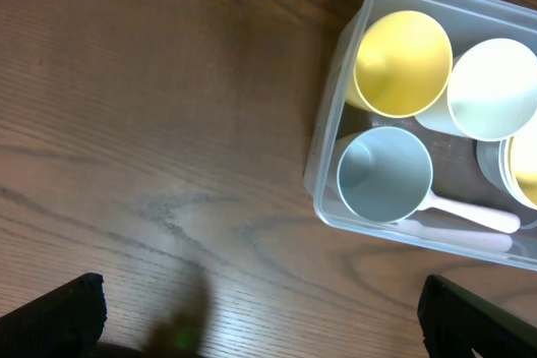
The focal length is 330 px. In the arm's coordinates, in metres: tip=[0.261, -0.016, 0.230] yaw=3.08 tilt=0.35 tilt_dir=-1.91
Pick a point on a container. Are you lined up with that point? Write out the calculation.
Container: pixel (477, 18)
Going straight down, the gripper lands at: (233, 179)
Error right in the image ≈ 0.181 m
Error up in the image ≈ 0.133 m
Image right, in the arm's axes = (cos(yaw), sin(yaw)) = (cos(3.08), sin(3.08)) = (-0.998, 0.062)
Image up, in the arm's axes = (-sin(yaw), cos(yaw)) = (-0.062, -0.998)
Move = error right × image right + error up × image up = 0.181 × (-0.998, 0.062) + 0.133 × (-0.062, -0.998) = (-0.189, -0.122) m
Target = tip + move = (0.261, -0.016) + (-0.189, -0.122) = (0.072, -0.138) m
Length of the move = √((-0.189)² + (-0.122)²) = 0.225 m
Lined up (within 0.02 m)? 0.225 ≥ 0.02, so no
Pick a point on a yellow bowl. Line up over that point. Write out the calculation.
Yellow bowl: pixel (403, 64)
Going straight down, the gripper lands at: (233, 179)
Error right in the image ≈ 0.148 m
Error up in the image ≈ 0.107 m
Image right, in the arm's axes = (cos(yaw), sin(yaw)) = (cos(3.08), sin(3.08)) = (-0.998, 0.062)
Image up, in the arm's axes = (-sin(yaw), cos(yaw)) = (-0.062, -0.998)
Move = error right × image right + error up × image up = 0.148 × (-0.998, 0.062) + 0.107 × (-0.062, -0.998) = (-0.154, -0.098) m
Target = tip + move = (0.261, -0.016) + (-0.154, -0.098) = (0.107, -0.114) m
Length of the move = √((-0.154)² + (-0.098)²) = 0.183 m
Lined up before the move (within 0.02 m)? 0.183 ≥ 0.02, so no
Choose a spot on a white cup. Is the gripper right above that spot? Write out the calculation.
White cup: pixel (484, 108)
Going straight down, the gripper lands at: (233, 179)
Error right in the image ≈ 0.202 m
Error up in the image ≈ 0.068 m
Image right, in the arm's axes = (cos(yaw), sin(yaw)) = (cos(3.08), sin(3.08)) = (-0.998, 0.062)
Image up, in the arm's axes = (-sin(yaw), cos(yaw)) = (-0.062, -0.998)
Move = error right × image right + error up × image up = 0.202 × (-0.998, 0.062) + 0.068 × (-0.062, -0.998) = (-0.206, -0.055) m
Target = tip + move = (0.261, -0.016) + (-0.206, -0.055) = (0.055, -0.071) m
Length of the move = √((-0.206)² + (-0.055)²) = 0.213 m
Lined up (within 0.02 m)? 0.213 ≥ 0.02, so no
